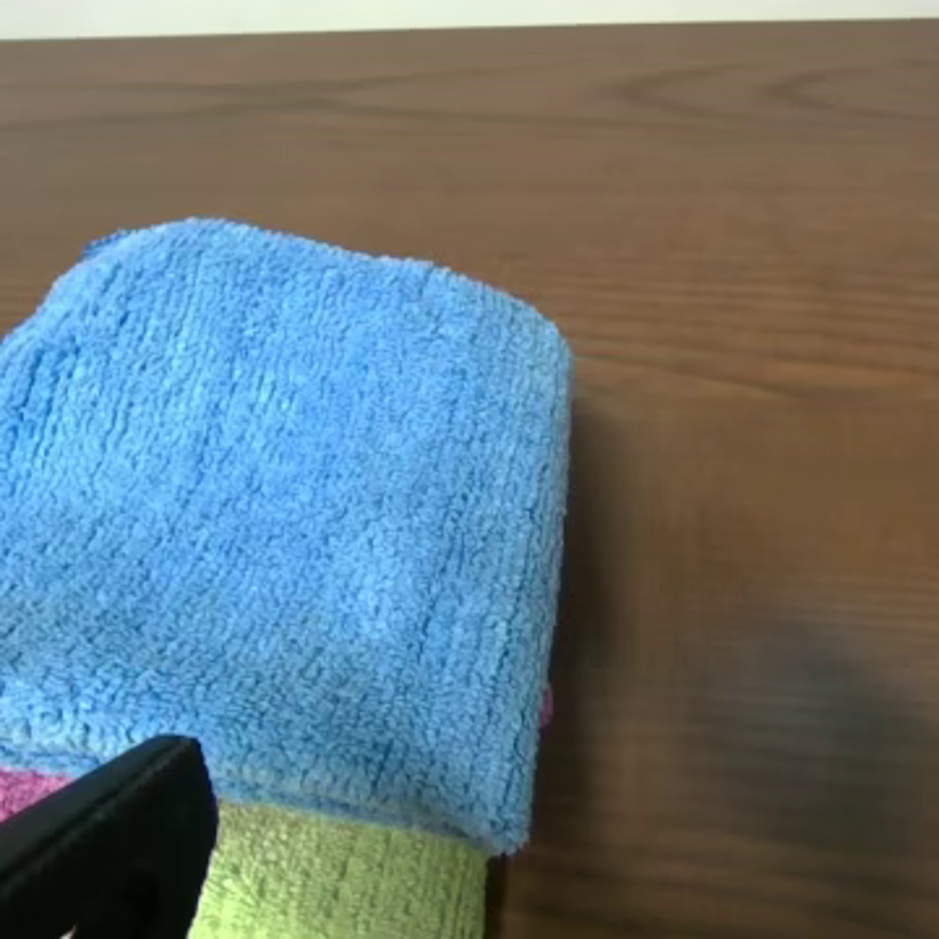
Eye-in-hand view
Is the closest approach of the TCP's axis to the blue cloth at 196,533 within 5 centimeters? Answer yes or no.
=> no
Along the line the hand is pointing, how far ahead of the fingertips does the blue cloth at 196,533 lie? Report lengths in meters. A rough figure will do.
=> 0.07 meters
